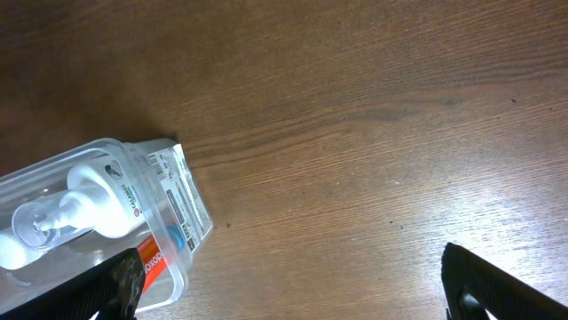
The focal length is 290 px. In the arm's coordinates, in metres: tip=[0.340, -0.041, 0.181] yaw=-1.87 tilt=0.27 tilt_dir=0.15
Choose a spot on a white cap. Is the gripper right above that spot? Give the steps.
White cap: pixel (19, 256)
Where the gripper would land: (306, 158)
Gap right in the picture ≈ -0.195 m
Gap up in the picture ≈ -0.054 m
Picture right, in the arm's axes = (cos(yaw), sin(yaw)) = (cos(-1.87), sin(-1.87)) = (-0.295, -0.956)
Picture up, in the arm's axes = (-sin(yaw), cos(yaw)) = (0.956, -0.295)
Move = gap right × picture right + gap up × picture up = -0.195 × (-0.295, -0.956) + (-0.054) × (0.956, -0.295) = (0.006, 0.202) m
Target = tip + move = (0.340, -0.041) + (0.006, 0.202) = (0.346, 0.161) m
Length of the move = √(0.006² + 0.202²) = 0.202 m
Lined up (within 0.02 m)? 0.202 ≥ 0.02, so no
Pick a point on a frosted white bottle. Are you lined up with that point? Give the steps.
Frosted white bottle: pixel (98, 204)
Where the gripper would land: (306, 158)
Gap right in the picture ≈ -0.134 m
Gap up in the picture ≈ -0.015 m
Picture right, in the arm's axes = (cos(yaw), sin(yaw)) = (cos(-1.87), sin(-1.87)) = (-0.295, -0.956)
Picture up, in the arm's axes = (-sin(yaw), cos(yaw)) = (0.956, -0.295)
Move = gap right × picture right + gap up × picture up = -0.134 × (-0.295, -0.956) + (-0.015) × (0.956, -0.295) = (0.025, 0.133) m
Target = tip + move = (0.340, -0.041) + (0.025, 0.133) = (0.365, 0.092) m
Length of the move = √(0.025² + 0.133²) = 0.135 m
Lined up (within 0.02 m)? 0.135 ≥ 0.02, so no
